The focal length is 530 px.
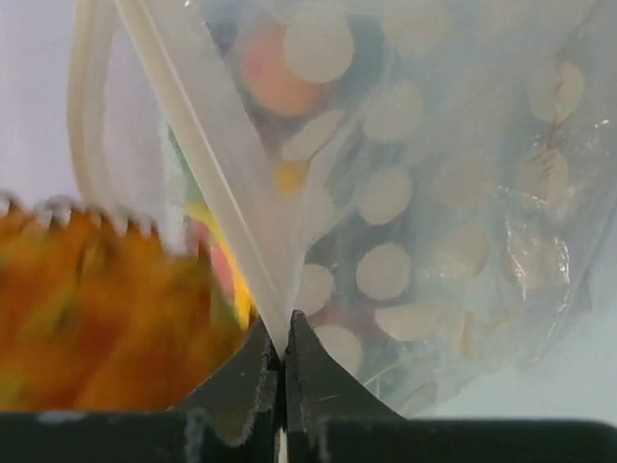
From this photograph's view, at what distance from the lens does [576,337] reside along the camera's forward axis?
28.8cm

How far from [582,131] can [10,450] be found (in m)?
0.309

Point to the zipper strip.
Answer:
(169,106)

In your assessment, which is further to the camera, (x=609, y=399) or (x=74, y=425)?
(x=609, y=399)

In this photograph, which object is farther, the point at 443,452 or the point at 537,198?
the point at 537,198

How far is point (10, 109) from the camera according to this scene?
2.392 feet

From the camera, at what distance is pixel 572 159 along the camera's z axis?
0.952ft

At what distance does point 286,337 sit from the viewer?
11.9cm

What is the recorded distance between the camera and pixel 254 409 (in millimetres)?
79

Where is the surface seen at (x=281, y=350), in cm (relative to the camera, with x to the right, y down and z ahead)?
(-0.6, 2.5, 11.3)

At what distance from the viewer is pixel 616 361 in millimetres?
267

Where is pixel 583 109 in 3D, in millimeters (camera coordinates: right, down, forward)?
(144, -64, 286)

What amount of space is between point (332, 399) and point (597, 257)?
0.795 feet

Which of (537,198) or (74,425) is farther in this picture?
(537,198)

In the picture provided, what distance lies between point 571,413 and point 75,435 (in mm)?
313

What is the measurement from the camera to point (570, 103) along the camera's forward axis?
0.290m

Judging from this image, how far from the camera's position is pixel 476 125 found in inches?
12.06

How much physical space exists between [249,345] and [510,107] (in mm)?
245
